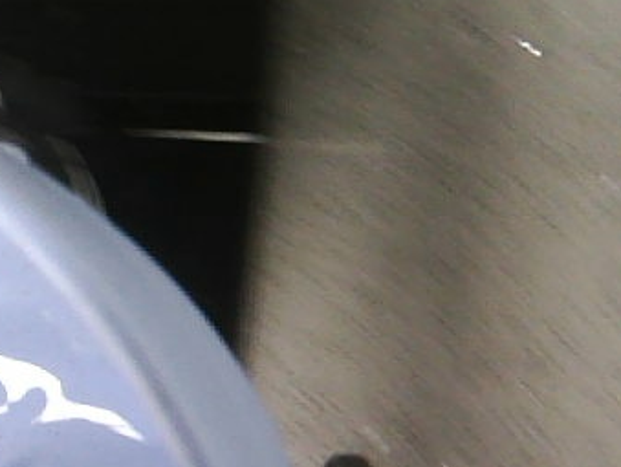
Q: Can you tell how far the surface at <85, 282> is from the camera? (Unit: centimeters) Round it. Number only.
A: 12
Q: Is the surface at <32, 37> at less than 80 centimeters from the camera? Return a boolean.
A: True
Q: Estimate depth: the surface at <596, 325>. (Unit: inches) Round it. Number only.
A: 12
